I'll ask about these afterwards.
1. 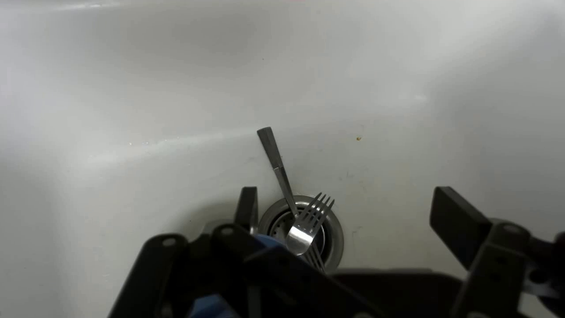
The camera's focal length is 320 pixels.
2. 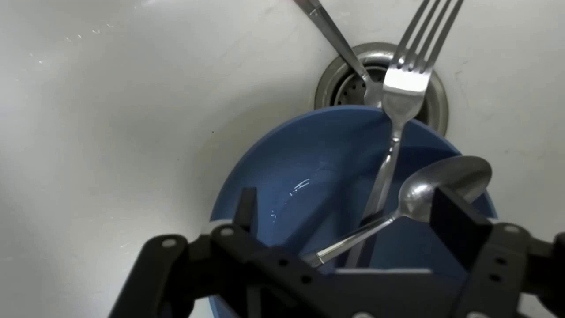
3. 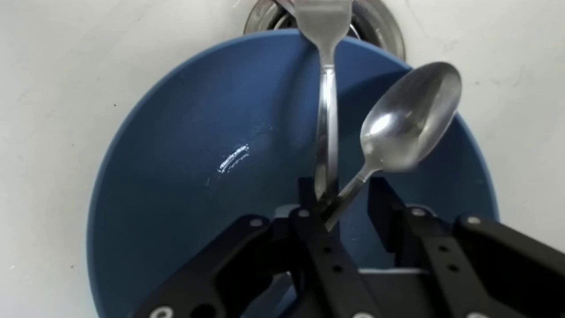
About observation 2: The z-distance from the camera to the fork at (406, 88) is 0.181 m.
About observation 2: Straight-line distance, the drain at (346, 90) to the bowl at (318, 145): 0.073 m.
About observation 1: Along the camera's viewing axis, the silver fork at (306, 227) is 0.417 m out.
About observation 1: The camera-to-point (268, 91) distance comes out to 0.401 m.
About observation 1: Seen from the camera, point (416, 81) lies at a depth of 0.455 m.
